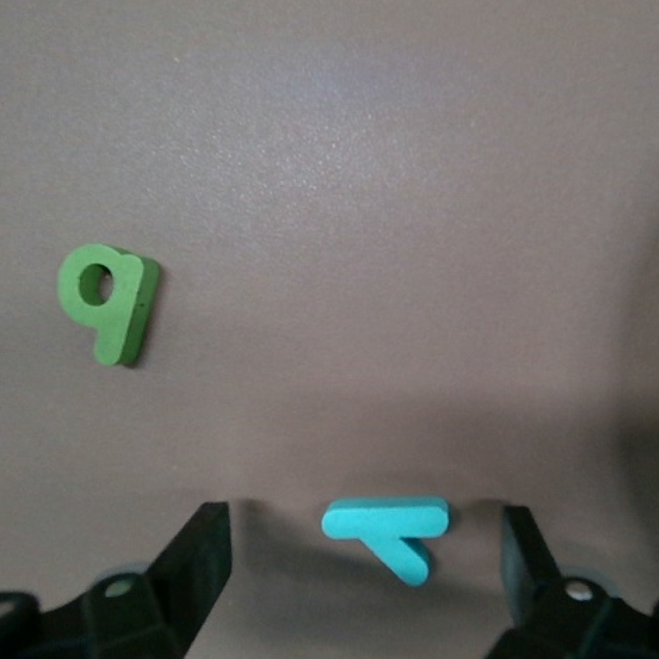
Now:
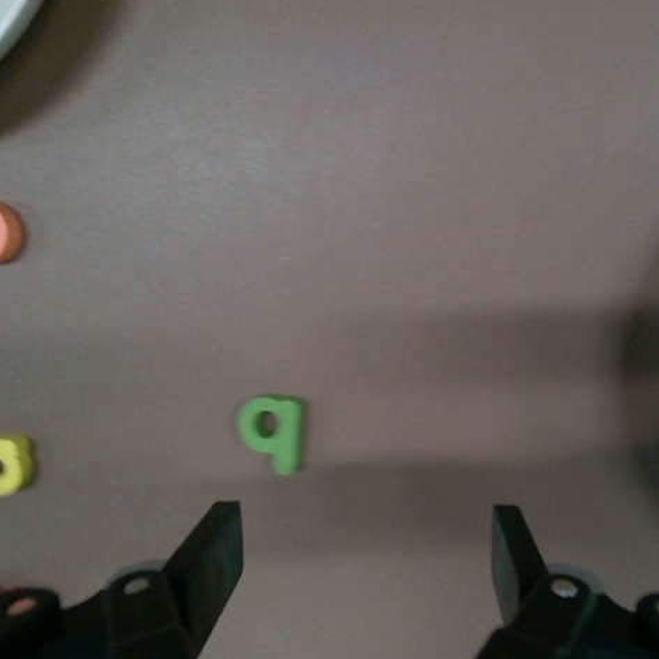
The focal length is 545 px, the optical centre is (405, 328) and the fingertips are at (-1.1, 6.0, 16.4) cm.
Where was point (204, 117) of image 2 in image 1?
out of view
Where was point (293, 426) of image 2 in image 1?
[135, 295]
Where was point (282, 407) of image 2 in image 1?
[126, 264]
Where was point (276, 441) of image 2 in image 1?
[106, 312]
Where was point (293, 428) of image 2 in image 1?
[134, 297]
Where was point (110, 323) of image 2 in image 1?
out of view
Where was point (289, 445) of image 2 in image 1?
[123, 321]
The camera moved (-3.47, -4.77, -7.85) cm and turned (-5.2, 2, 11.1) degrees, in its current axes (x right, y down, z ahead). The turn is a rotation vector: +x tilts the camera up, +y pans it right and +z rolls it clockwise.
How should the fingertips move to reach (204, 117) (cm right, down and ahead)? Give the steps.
In image 1: out of view, so can't triangulate
Estimated depth ≈ 21.0 cm
Right of the camera ≈ -7.9 cm
Down from the camera ≈ -8.3 cm
From the fingertips = (right, down, depth) − fingertips = (-7.9, -8.3, 21.0) − (-1.1, 6.0, 16.4) = (-6.8, -14.3, 4.6) cm
Is that point where the fingertips would close? no
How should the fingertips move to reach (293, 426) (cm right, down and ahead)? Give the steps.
In image 1: (135, 295)
Lens distortion: small
Without the rotation = (135, 295) rotated by (5.2, -2, -11.1) degrees = (103, 300)
Shift in x = 103 − 293 = -190 px
Pixels from centre = 103 − 405 = -302 px
Depth = (focal length × move right − pixels from centre × move ahead) ÷ shift = (545 × (-3.47) − (-302) × (-7.85)) ÷ (-190) = (-1891.15 − 2370.7) ÷ (-190) = -4261.85 ÷ (-190) = 22.4 cm
Right of the camera = (x − centre x) × depth ÷ focal length = (293 − 405) × 22.4 ÷ 545 = -4.6 cm
Down from the camera = (y − centre y) × depth ÷ focal length = (426 − 328) × 22.4 ÷ 545 = 4.0 cm
From the fingertips = (right, down, depth) − fingertips = (-4.6, 4.0, 22.4) − (-1.1, 6.0, 16.4) = (-3.5, -2.0, 6.0) cm
Is that point where the fingertips would close? no
